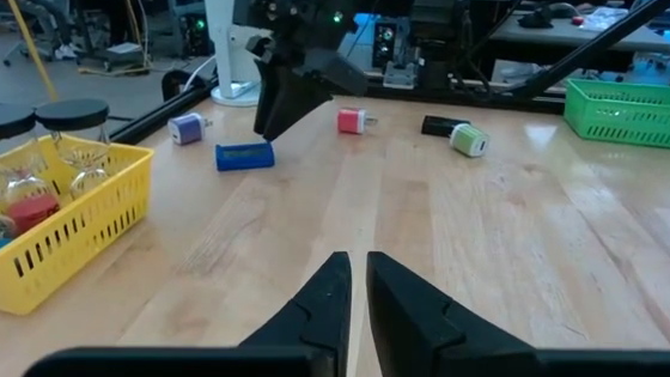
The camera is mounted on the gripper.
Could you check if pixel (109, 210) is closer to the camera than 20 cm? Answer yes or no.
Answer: no
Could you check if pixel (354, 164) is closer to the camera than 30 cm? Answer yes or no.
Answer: no
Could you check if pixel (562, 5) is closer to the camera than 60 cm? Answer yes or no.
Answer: no
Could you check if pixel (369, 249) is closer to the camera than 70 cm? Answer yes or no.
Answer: yes
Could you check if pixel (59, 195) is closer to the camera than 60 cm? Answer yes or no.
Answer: yes
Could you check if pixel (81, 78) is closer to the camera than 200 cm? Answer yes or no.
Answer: no
